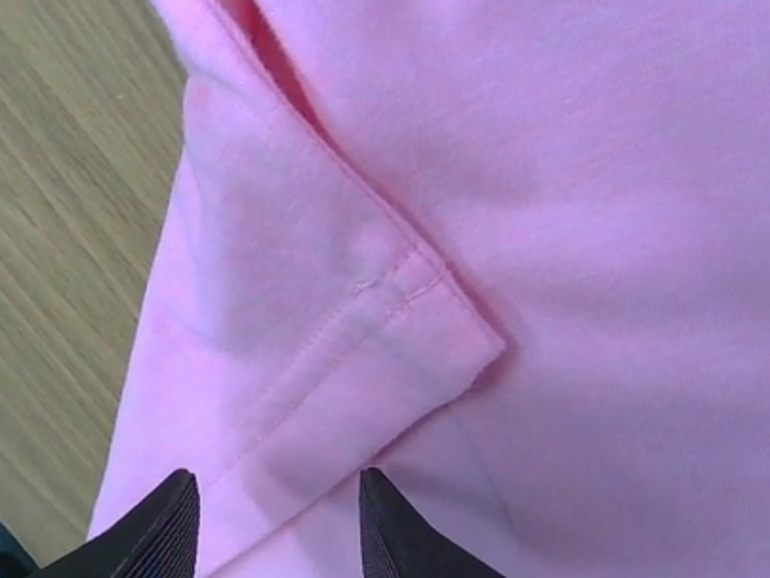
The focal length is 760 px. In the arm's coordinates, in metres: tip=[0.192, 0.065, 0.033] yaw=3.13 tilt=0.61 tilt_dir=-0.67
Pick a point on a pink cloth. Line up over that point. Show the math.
Pink cloth: at (538, 222)
Spot straight below the gripper: (306, 455)
Error right in the picture ≈ 0.040 m
Error up in the picture ≈ 0.054 m
Picture right, in the arm's axes = (cos(yaw), sin(yaw)) = (cos(3.13), sin(3.13)) = (-1.000, 0.012)
Picture up, in the arm's axes = (-sin(yaw), cos(yaw)) = (-0.012, -1.000)
Move = error right * picture right + error up * picture up = 0.040 * (-1.000, 0.012) + 0.054 * (-0.012, -1.000) = (-0.041, -0.054) m
New position = tip + move = (0.192, 0.065) + (-0.041, -0.054) = (0.151, 0.011) m
Length of the move = sqrt((-0.041)^2 + (-0.054)^2) = 0.068 m
Lined up to begin with (within 0.02 m)? 0.068 >= 0.02, so no
